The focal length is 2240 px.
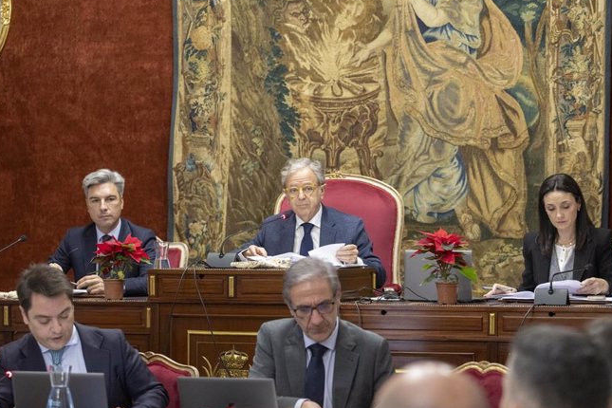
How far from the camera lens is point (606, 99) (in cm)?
1459

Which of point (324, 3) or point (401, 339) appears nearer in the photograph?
point (401, 339)

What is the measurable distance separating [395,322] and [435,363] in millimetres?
7157

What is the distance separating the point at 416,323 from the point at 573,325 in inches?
30.8

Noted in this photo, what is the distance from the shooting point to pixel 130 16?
53.4ft

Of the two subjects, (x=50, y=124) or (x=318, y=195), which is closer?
(x=318, y=195)

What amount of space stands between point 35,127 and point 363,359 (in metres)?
8.63

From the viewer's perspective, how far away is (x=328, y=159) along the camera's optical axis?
15.6 metres

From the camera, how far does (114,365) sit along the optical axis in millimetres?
8733

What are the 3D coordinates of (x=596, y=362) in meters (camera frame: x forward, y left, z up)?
(3.78, -0.49, -0.27)

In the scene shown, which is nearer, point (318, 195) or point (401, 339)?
point (401, 339)

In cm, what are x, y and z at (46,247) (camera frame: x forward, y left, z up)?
(1667, 193, -32)

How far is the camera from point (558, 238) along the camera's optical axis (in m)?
12.2

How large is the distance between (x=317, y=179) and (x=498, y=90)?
8.16 feet

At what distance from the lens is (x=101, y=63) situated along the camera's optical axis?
1642cm

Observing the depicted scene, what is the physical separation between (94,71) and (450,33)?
2.78 meters

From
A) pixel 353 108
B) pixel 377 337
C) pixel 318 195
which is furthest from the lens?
pixel 353 108

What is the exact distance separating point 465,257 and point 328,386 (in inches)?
94.2

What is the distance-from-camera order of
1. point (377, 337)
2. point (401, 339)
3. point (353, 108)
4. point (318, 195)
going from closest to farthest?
point (377, 337), point (401, 339), point (318, 195), point (353, 108)

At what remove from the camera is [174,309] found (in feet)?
36.9

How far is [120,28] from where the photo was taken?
16.3 meters

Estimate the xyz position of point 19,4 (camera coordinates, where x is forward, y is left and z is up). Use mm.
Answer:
(16659, 2130, 1484)

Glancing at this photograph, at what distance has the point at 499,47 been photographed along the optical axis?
598 inches
